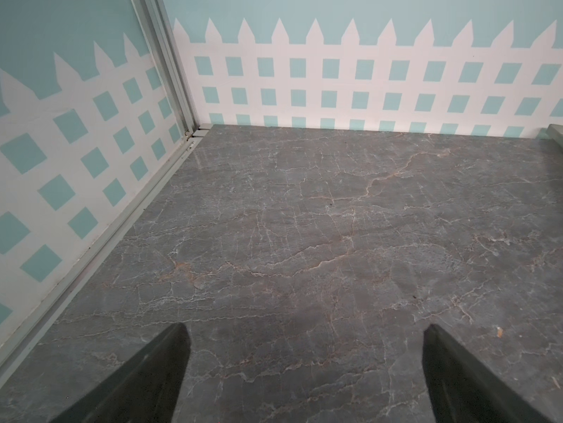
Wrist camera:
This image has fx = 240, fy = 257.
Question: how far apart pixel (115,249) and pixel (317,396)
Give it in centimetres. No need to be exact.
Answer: 25 cm.

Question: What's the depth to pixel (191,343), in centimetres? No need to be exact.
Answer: 21 cm.

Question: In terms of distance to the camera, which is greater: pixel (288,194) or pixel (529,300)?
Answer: Pixel (288,194).

